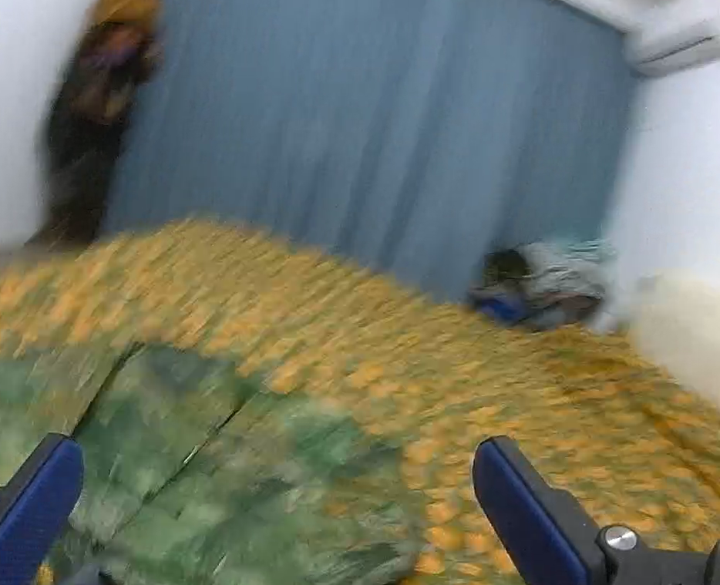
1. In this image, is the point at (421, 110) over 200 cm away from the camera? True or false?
true
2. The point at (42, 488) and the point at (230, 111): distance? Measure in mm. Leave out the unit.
2826
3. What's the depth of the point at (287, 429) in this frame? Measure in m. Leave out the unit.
0.683
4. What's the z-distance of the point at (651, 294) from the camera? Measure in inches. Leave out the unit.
69.0
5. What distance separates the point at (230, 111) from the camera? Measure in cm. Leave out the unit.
258.6
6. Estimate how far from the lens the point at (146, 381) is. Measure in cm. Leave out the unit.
65.3
